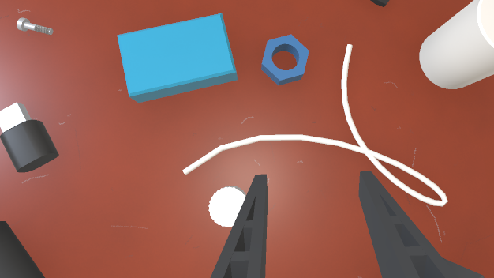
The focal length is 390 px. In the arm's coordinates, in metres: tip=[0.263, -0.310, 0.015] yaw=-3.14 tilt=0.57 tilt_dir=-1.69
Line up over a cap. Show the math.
Cap: pixel (226, 205)
Going straight down, the gripper lands at: (288, 181)
Error right in the image ~ -0.035 m
Error up in the image ~ -0.012 m
Image right, in the arm's axes = (cos(yaw), sin(yaw)) = (cos(-3.14), sin(-3.14)) = (-1.000, -0.002)
Image up, in the arm's axes = (-sin(yaw), cos(yaw)) = (0.002, -1.000)
Move = error right * image right + error up * image up = -0.035 * (-1.000, -0.002) + (-0.012) * (0.002, -1.000) = (0.035, 0.012) m
New position = tip + move = (0.263, -0.310) + (0.035, 0.012) = (0.298, -0.298) m
Distance to move = sqrt(0.035**2 + 0.012**2) = 0.037 m
Lined up to begin with (within 0.02 m)? 0.037 >= 0.02, so no
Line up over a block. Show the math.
Block: pixel (177, 58)
Going straight down, the gripper lands at: (288, 181)
Error right in the image ~ -0.063 m
Error up in the image ~ 0.069 m
Image right, in the arm's axes = (cos(yaw), sin(yaw)) = (cos(-3.14), sin(-3.14)) = (-1.000, -0.002)
Image up, in the arm's axes = (-sin(yaw), cos(yaw)) = (0.002, -1.000)
Move = error right * image right + error up * image up = -0.063 * (-1.000, -0.002) + 0.069 * (0.002, -1.000) = (0.063, -0.069) m
New position = tip + move = (0.263, -0.310) + (0.063, -0.069) = (0.326, -0.379) m
Distance to move = sqrt(0.063**2 + (-0.069)**2) = 0.093 m
Lined up to begin with (within 0.02 m)? 0.093 >= 0.02, so no
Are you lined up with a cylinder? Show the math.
Cylinder: pixel (489, 35)
Going straight down, the gripper lands at: (288, 181)
Error right in the image ~ 0.091 m
Error up in the image ~ 0.066 m
Image right, in the arm's axes = (cos(yaw), sin(yaw)) = (cos(-3.14), sin(-3.14)) = (-1.000, -0.002)
Image up, in the arm's axes = (-sin(yaw), cos(yaw)) = (0.002, -1.000)
Move = error right * image right + error up * image up = 0.091 * (-1.000, -0.002) + 0.066 * (0.002, -1.000) = (-0.091, -0.066) m
New position = tip + move = (0.263, -0.310) + (-0.091, -0.066) = (0.172, -0.376) m
Distance to move = sqrt((-0.091)**2 + (-0.066)**2) = 0.112 m
Lined up (within 0.02 m)? 0.112 >= 0.02, so no
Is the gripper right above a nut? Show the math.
Nut: pixel (290, 47)
Going straight down, the gripper lands at: (288, 181)
Error right in the image ~ 0.002 m
Error up in the image ~ 0.079 m
Image right, in the arm's axes = (cos(yaw), sin(yaw)) = (cos(-3.14), sin(-3.14)) = (-1.000, -0.002)
Image up, in the arm's axes = (-sin(yaw), cos(yaw)) = (0.002, -1.000)
Move = error right * image right + error up * image up = 0.002 * (-1.000, -0.002) + 0.079 * (0.002, -1.000) = (-0.002, -0.079) m
New position = tip + move = (0.263, -0.310) + (-0.002, -0.079) = (0.261, -0.389) m
Distance to move = sqrt((-0.002)**2 + (-0.079)**2) = 0.079 m
Lined up (within 0.02 m)? 0.079 >= 0.02, so no
